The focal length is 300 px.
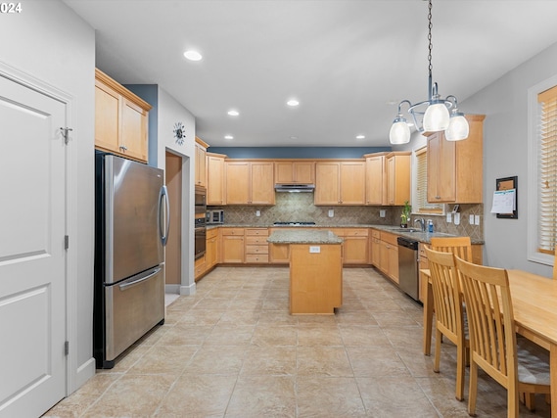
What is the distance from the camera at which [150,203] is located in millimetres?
3006

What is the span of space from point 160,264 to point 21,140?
5.88 feet

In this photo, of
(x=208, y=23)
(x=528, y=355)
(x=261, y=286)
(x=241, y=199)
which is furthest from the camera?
(x=241, y=199)

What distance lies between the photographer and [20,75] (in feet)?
5.92

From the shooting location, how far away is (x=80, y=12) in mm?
2246

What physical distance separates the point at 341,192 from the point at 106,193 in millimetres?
5135

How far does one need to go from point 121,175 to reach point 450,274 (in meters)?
2.65

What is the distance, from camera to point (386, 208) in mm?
6967

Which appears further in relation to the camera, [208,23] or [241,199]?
[241,199]

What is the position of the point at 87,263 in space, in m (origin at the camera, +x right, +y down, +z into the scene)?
(-1.46, 0.42, 2.35)

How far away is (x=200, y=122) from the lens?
5160 millimetres

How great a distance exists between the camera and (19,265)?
1.81 m

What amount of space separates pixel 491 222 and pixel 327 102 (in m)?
2.53

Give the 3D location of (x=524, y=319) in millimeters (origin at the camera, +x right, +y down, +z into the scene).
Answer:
(1250, 563, 1458)

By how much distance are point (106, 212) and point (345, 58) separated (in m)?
2.53

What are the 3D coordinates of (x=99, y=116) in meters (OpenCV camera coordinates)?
(-1.51, -0.78, 2.57)

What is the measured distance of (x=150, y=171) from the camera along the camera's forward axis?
300 cm

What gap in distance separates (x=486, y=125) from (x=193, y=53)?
3365mm

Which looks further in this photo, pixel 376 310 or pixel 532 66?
pixel 376 310

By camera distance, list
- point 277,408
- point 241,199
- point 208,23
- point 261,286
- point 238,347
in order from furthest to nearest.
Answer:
point 241,199
point 261,286
point 238,347
point 208,23
point 277,408

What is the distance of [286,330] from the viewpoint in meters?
3.20

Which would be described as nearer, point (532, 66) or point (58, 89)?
point (58, 89)

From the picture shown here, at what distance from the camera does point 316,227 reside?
6.57 m
